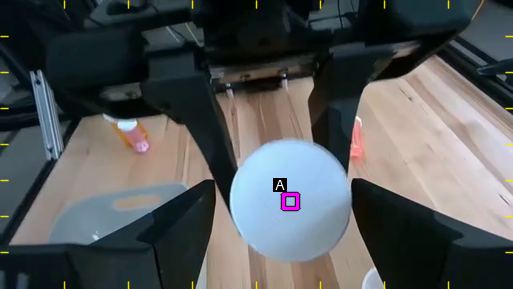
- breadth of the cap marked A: 4.5 cm
